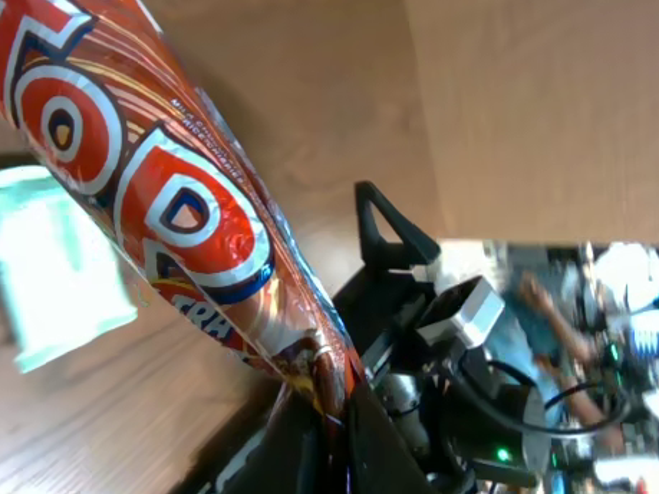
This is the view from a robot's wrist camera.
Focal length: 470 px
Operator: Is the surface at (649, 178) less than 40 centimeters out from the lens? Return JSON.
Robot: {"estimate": false}
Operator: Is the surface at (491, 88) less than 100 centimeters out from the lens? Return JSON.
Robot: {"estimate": true}
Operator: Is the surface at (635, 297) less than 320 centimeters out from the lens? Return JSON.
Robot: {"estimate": true}
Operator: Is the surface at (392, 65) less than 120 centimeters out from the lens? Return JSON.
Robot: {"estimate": true}
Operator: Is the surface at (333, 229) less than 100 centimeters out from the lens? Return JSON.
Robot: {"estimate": true}
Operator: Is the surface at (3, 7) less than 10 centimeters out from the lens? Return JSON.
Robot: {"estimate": true}
